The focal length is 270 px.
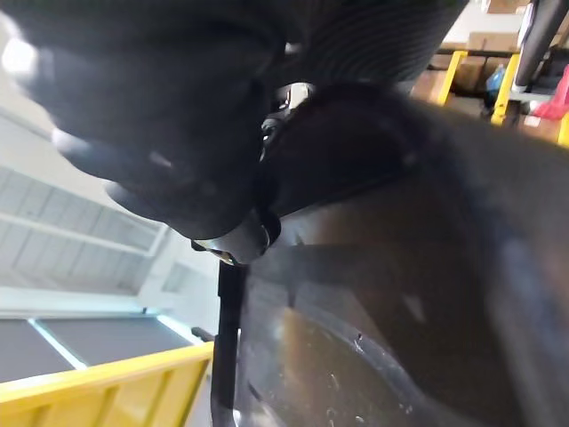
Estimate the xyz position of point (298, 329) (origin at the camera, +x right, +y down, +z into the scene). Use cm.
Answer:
(0.9, 4.8, 12.1)

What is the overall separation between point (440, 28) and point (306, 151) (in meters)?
0.046

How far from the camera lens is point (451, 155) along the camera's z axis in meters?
0.068

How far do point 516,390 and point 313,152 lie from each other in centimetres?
8.3

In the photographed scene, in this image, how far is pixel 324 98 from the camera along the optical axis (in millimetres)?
79

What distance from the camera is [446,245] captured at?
7.3 centimetres

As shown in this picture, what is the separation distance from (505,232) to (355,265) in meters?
0.043

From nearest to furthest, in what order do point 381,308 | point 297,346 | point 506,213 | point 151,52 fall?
point 151,52
point 506,213
point 381,308
point 297,346

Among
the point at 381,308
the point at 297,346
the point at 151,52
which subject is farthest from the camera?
the point at 297,346

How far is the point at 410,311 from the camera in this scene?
8.0cm

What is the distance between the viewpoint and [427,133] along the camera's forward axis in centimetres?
7.0

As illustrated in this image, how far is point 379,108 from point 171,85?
0.056 meters

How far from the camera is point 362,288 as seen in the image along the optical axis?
0.092 meters

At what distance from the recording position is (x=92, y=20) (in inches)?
1.45

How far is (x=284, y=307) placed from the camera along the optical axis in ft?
0.417

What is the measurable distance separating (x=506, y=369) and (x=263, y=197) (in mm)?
85

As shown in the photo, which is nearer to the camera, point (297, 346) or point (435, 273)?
point (435, 273)

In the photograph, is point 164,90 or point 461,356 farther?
point 461,356

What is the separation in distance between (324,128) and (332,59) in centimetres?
1.9

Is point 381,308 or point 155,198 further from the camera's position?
point 381,308

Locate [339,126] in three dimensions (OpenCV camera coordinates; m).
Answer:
(0.018, -0.029, 0.081)

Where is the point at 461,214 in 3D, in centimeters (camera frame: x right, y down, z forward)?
(4.7, -0.2, 6.9)

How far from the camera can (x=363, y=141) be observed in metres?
0.080
